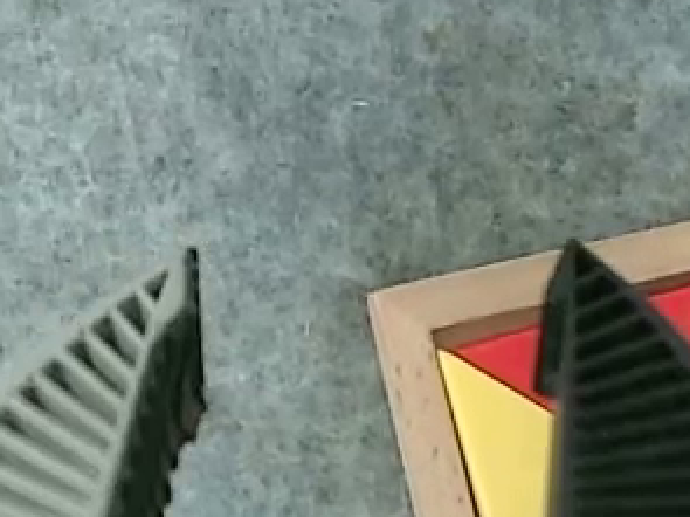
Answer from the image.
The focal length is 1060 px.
Is the spot at pixel x=101, y=125 in excess of 9 centimetres from the lens? -> Yes
how far away is the spot at pixel x=616, y=363 from the camera in this shot
Report lengths in cm. Leave out the unit. -> 10.9
In this picture, how far from the camera is the spot at pixel x=232, y=338, in cm? Leave out the unit. -> 19.1
Which is nearer to the camera, would you say: the spot at pixel x=457, y=492 or the spot at pixel x=632, y=319? -> spot at pixel x=632, y=319
Estimate depth: the spot at pixel x=352, y=52. Report lengths in cm. Leave out the unit. -> 18.5
At what distance from the camera does the spot at pixel x=127, y=429 appear, in cm? Leave out the unit. -> 9.9
I want to know how far the spot at pixel x=632, y=319 is from the spot at pixel x=127, y=429. Report lengths in cm. Leave out the unit. -> 5.3
